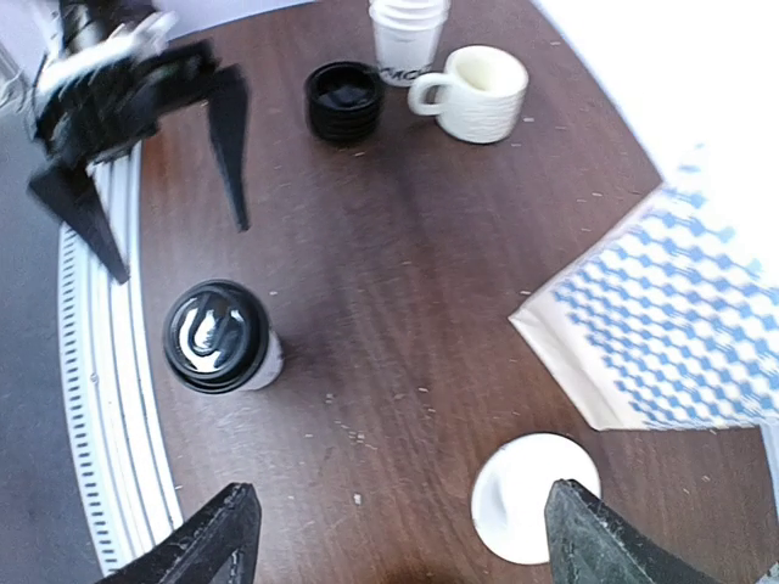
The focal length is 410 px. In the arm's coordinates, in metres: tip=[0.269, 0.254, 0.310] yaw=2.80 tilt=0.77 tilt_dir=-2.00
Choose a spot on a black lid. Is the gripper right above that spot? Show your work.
Black lid: pixel (217, 329)
Spot straight below the gripper: (378, 456)
Offset right in the picture ≈ -0.119 m
Offset up in the picture ≈ 0.092 m
Picture right, in the arm's axes = (cos(yaw), sin(yaw)) = (cos(2.80), sin(2.80)) = (-0.942, 0.335)
Picture up, in the arm's axes = (-sin(yaw), cos(yaw)) = (-0.335, -0.942)
Move = offset right * picture right + offset up * picture up = -0.119 * (-0.942, 0.335) + 0.092 * (-0.335, -0.942) = (0.081, -0.127) m
Goal = tip + move = (0.269, 0.254) + (0.081, -0.127) = (0.350, 0.127) m
Length of the move = sqrt(0.081^2 + (-0.127)^2) = 0.151 m
Lined up (within 0.02 m)? 0.151 >= 0.02, so no
